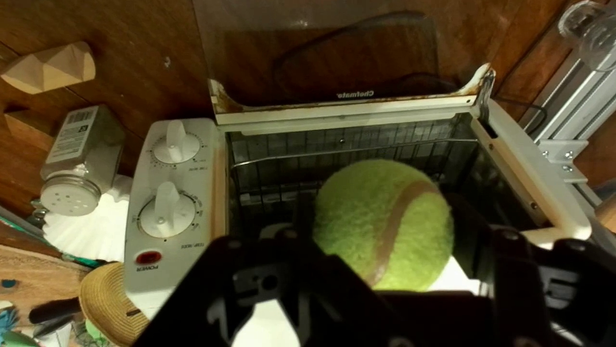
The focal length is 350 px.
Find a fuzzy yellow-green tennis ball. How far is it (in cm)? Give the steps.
Pixel: (383, 222)
Endpoints: (329, 178), (444, 265)
Span in pixels = √((444 - 329)² + (265 - 178)²) = 144 px
True span ≈ 5.8 cm
Distance = focal length · true span / span in pixels = 350 · 5.8 / 144 = 14.1 cm
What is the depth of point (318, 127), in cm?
36.6
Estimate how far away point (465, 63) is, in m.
0.378
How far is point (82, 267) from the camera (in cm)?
53.5
